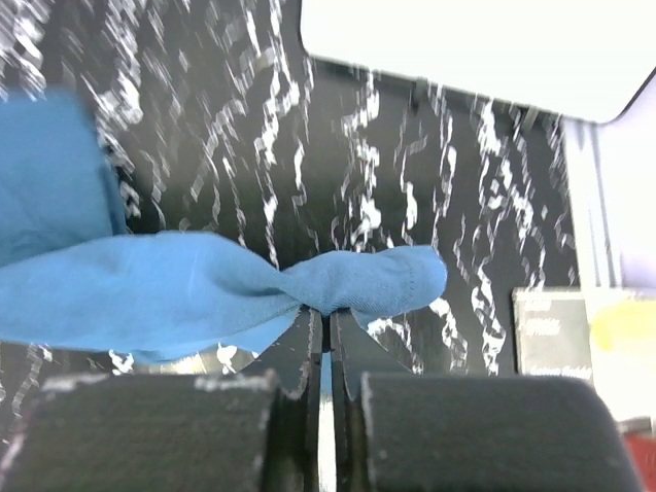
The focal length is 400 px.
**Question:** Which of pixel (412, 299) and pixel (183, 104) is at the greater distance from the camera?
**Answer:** pixel (183, 104)

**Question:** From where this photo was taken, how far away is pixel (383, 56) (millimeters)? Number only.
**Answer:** 508

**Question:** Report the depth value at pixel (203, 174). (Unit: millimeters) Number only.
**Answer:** 526

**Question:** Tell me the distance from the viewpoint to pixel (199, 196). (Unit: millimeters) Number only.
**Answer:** 521

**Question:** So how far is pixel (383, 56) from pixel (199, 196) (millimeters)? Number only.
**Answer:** 294

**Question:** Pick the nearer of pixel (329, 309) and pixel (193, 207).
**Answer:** pixel (329, 309)

